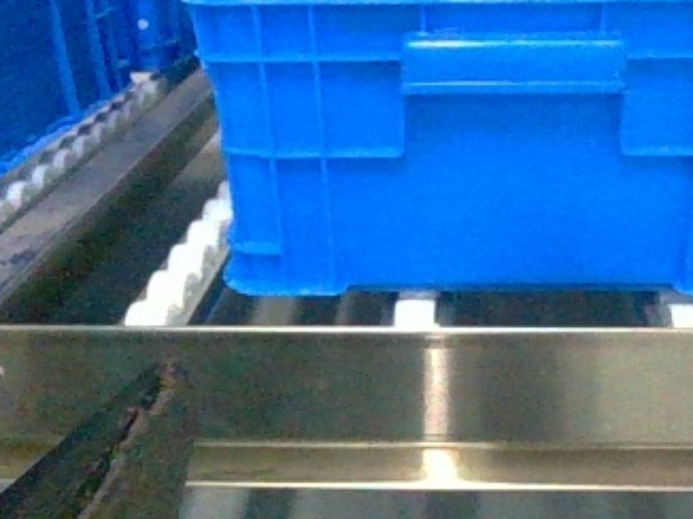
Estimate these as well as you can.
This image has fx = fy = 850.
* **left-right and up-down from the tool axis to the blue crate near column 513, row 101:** Right 1.9 cm; down 8.7 cm.
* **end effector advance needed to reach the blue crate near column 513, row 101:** 31.0 cm.
